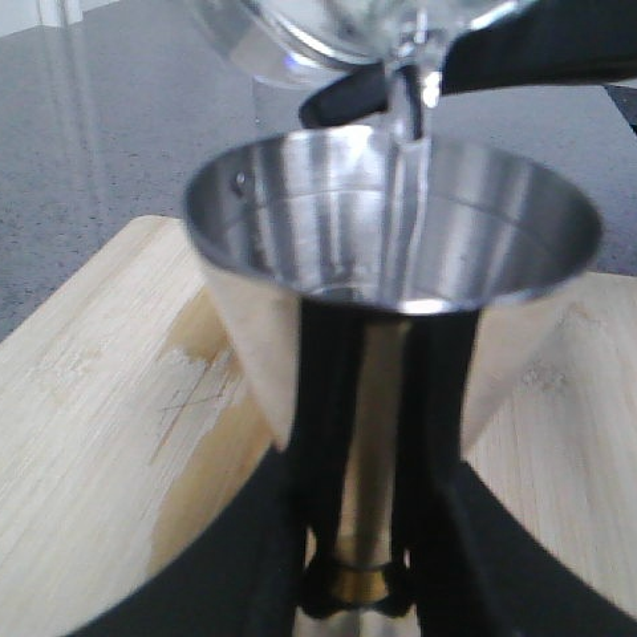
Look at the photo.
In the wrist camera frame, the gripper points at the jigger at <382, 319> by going up.
